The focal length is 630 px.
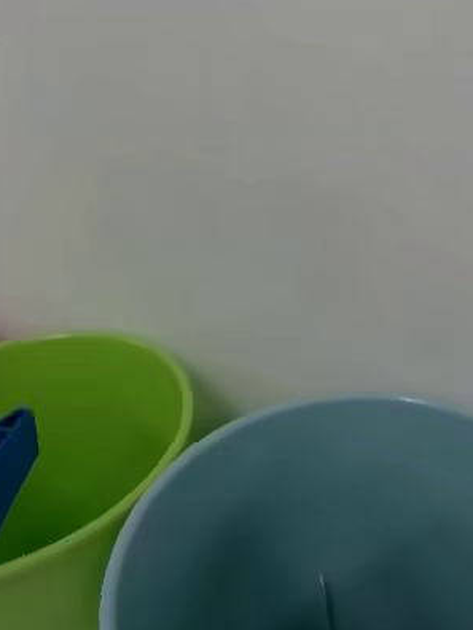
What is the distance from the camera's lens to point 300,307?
0.30 meters

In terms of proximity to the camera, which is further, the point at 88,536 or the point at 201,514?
the point at 201,514

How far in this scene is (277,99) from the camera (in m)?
0.25

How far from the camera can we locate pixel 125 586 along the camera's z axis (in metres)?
0.22

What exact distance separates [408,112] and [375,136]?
1.6cm

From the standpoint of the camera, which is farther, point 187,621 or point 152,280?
point 152,280

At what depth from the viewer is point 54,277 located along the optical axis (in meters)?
0.38

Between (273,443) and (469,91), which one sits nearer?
(469,91)

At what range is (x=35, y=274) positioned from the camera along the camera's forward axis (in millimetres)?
381

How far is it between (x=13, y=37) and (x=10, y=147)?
0.06m

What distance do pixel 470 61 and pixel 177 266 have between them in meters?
0.17

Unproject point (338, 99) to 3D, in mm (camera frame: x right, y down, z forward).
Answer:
(40, -85, 238)

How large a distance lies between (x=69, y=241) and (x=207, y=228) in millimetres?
96

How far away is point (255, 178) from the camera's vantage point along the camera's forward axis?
0.899 feet

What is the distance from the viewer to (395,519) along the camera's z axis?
0.29m

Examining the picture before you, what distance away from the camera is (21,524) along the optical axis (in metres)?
0.39

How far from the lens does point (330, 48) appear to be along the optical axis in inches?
9.05

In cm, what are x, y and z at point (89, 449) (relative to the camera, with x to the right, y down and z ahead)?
(-8.7, 7.9, 38.8)

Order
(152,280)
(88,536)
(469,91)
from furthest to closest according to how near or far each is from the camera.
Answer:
(152,280)
(88,536)
(469,91)

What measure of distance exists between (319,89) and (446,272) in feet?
0.30

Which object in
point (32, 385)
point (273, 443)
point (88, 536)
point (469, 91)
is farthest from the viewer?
point (32, 385)

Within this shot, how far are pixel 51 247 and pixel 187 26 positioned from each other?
0.16 meters

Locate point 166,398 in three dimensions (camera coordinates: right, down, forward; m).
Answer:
(-0.036, 0.043, 0.339)
